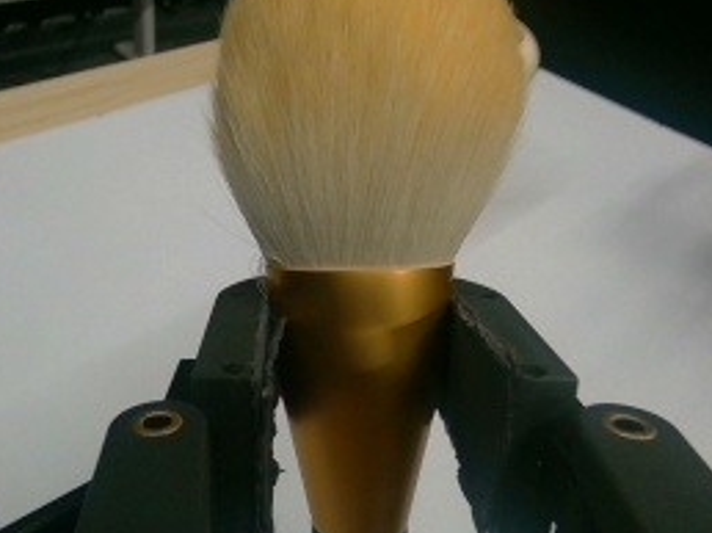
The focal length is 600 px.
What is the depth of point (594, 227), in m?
0.398
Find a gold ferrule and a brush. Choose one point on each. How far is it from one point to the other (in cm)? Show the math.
Gold ferrule: pixel (362, 313), depth ≈ 8.4 cm
Brush: pixel (379, 59), depth ≈ 7.4 cm
Gap in the image plane ≈ 3.2 cm
Depth gap = 8.4 − 7.4 = 1.0 cm
Straight-line distance = √(gap in the image plane² + depth gap²) = √(3.2² + 1.0²) = 3.4 cm
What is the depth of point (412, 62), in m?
0.074
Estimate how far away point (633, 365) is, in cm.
31.4
